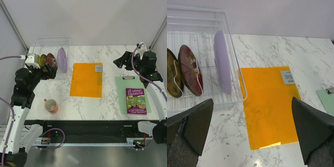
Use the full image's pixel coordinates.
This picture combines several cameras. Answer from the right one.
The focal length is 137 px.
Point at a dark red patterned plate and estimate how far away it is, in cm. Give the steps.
Location: (190, 69)
Edges: (183, 44), (196, 95)
Apparent size = √((196 - 183)² + (95 - 44)²) = 53 px
Actual size ≈ 15.0 cm
Depth = focal length · actual size / apparent size = 137 · 15.0 / 53 = 38.8 cm
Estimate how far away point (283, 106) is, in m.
0.530
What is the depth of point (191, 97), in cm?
45.8
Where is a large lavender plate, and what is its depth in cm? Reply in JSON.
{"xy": [222, 61], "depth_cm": 33.9}
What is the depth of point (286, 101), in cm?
54.4
